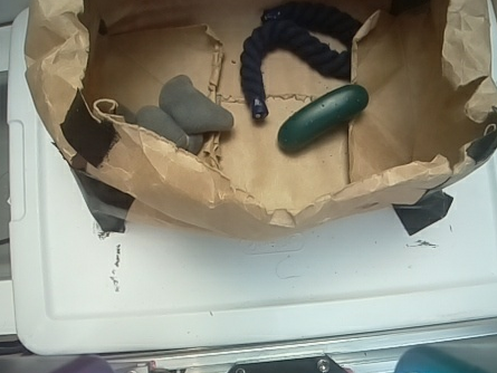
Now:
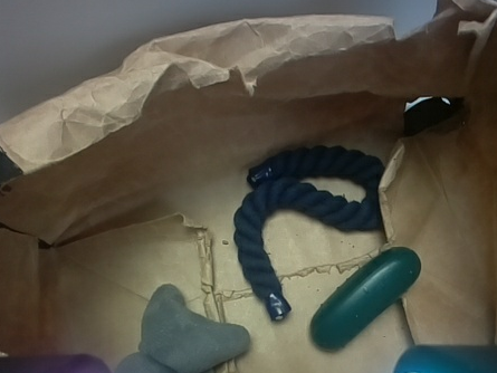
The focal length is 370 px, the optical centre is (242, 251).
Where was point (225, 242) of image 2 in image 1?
[233, 62]
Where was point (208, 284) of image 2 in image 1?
[213, 84]
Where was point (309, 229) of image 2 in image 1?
[298, 67]
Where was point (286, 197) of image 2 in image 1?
[285, 34]
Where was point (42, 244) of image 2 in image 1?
[102, 25]
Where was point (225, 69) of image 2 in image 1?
out of view
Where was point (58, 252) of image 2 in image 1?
[109, 40]
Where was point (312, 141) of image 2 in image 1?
[317, 0]
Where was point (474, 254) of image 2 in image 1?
[414, 113]
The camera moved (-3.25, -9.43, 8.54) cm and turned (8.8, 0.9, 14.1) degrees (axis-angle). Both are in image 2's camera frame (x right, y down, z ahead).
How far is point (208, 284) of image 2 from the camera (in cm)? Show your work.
Same point in image 1: (213, 84)
Lens distortion: small
Without the rotation = (213, 84) rotated by (-8.8, -0.9, -14.1) degrees = (178, 160)
Parallax in y = 160 - 284 = -124 px
Pixels from centre = 160 - 251 = -91 px
Depth = (focal length · move down - pixels from centre · move ahead) / parallax = (370 · (-9.43) - (-91) · 8.54) / (-124) = (-3489.1 - (-777.14)) / (-124) = -2711.96 / (-124) = 21.9 cm
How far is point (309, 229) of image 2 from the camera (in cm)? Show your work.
Same point in image 1: (298, 67)
Lens distortion: small
Without the rotation = (298, 67) rotated by (-8.8, -0.9, -14.1) degrees = (252, 126)
Parallax in y = 126 - 229 = -103 px
Pixels from centre = 126 - 251 = -125 px
Depth = (focal length · move down - pixels from centre · move ahead) / parallax = (370 · (-9.43) - (-125) · 8.54) / (-103) = (-3489.1 - (-1067.5)) / (-103) = -2421.6 / (-103) = 23.5 cm
